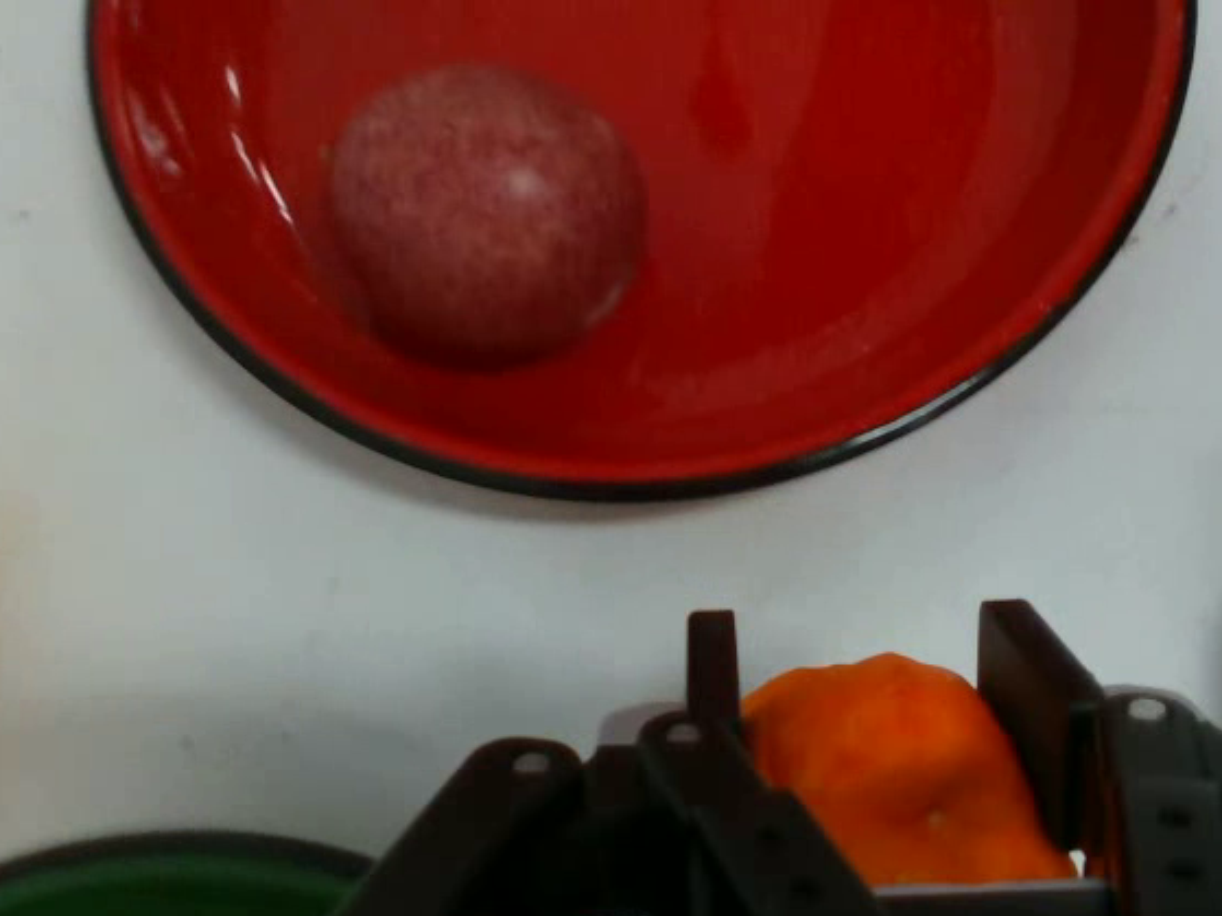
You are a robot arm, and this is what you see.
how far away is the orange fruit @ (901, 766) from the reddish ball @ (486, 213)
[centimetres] It's about 13.5 cm.
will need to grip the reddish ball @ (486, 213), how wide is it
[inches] 2.5 in, roughly.
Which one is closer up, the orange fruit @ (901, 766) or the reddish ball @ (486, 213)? Pretty sure it's the orange fruit.
